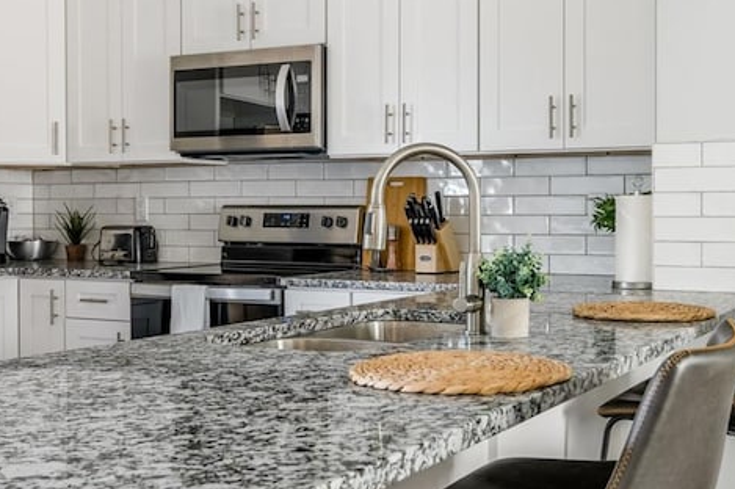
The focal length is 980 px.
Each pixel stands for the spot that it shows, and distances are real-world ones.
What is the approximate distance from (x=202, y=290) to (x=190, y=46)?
47.3 inches

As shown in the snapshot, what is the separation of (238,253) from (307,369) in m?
3.15

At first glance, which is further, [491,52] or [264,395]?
[491,52]

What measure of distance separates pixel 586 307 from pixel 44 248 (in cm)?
350

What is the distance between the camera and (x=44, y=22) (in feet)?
15.5

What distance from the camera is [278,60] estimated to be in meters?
4.19

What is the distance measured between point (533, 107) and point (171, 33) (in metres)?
1.76

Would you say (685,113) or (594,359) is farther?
(685,113)

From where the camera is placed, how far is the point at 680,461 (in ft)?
3.90

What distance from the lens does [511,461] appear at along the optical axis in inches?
69.2

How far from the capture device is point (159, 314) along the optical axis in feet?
13.5

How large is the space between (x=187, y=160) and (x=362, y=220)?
89 centimetres

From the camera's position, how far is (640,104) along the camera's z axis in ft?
11.7

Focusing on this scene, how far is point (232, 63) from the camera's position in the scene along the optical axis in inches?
168

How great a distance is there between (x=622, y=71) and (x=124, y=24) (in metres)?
2.35

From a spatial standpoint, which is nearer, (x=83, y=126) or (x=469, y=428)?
(x=469, y=428)

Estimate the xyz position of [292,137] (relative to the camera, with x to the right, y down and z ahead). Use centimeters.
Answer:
(-32, -45, 412)

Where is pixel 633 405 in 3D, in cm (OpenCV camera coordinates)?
(64, 39, 235)

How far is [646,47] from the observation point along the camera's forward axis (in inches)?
140

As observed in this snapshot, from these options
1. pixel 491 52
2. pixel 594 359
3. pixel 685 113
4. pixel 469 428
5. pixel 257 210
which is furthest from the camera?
pixel 257 210

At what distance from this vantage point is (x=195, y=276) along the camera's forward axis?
404 centimetres

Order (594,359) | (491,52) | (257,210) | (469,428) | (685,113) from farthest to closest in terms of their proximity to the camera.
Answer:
(257,210) → (491,52) → (685,113) → (594,359) → (469,428)

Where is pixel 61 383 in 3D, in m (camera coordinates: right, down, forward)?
(-0.44, 0.20, 1.40)
